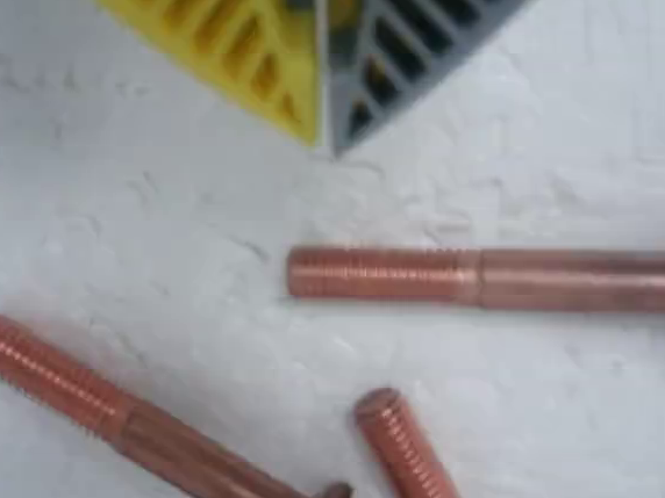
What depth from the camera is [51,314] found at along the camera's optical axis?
137mm

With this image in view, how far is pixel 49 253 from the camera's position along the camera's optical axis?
0.449 ft

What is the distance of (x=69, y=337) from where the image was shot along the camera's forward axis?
13.7cm

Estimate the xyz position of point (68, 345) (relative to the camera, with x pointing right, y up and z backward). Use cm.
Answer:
(-7.0, -2.6, -13.7)

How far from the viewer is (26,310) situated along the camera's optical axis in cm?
13.8

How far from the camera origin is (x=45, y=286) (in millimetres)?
137

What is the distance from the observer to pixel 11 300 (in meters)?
0.138

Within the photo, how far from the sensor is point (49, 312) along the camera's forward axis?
0.137 metres

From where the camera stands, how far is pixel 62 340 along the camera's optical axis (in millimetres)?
138
